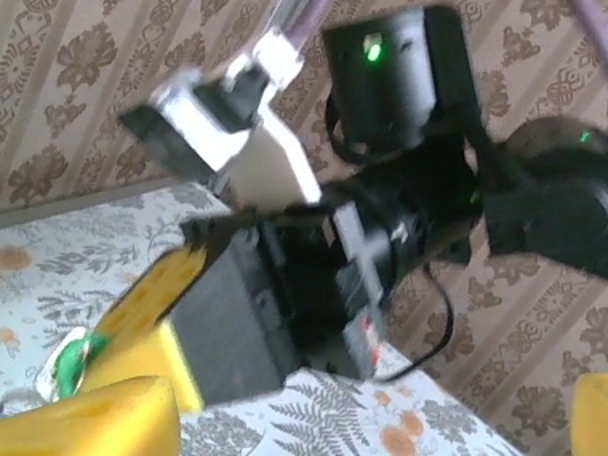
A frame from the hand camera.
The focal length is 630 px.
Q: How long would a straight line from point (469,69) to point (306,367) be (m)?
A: 0.15 m
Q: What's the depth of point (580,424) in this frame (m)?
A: 0.09 m
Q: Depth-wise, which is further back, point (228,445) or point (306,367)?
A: point (228,445)
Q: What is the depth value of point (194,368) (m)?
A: 0.22 m
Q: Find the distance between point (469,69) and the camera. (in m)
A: 0.27 m
